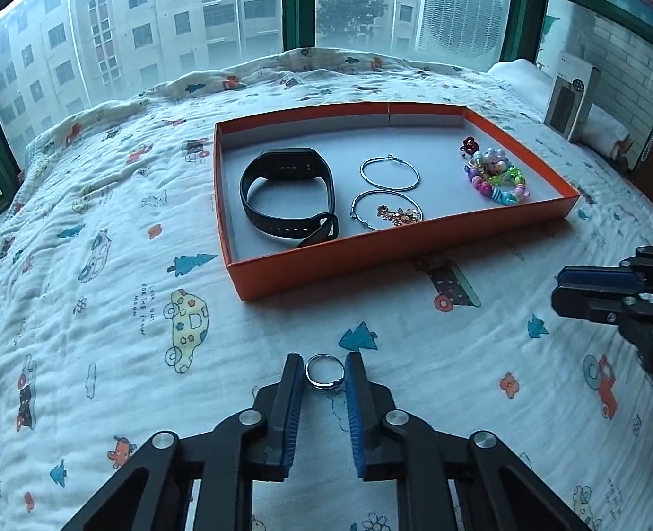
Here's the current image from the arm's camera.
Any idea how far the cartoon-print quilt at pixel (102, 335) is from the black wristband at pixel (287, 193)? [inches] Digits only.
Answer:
6.3
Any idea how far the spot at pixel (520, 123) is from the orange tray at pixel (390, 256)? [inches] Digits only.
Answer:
17.7
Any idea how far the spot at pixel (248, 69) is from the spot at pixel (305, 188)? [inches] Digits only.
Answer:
13.4
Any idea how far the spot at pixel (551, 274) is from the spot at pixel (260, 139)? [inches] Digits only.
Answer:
11.0
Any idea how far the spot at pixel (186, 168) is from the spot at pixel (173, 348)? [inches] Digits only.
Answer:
7.1
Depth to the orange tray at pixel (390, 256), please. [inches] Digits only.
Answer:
6.3
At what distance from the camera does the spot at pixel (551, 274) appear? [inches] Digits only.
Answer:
6.5
